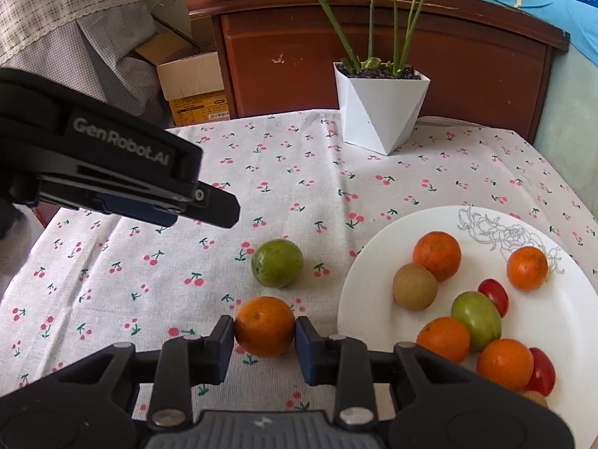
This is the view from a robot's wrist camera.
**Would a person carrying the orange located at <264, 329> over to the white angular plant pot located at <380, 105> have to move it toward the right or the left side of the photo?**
right

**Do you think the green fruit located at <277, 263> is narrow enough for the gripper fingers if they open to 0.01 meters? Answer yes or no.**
no

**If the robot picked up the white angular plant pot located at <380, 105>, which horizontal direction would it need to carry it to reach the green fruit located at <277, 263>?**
left

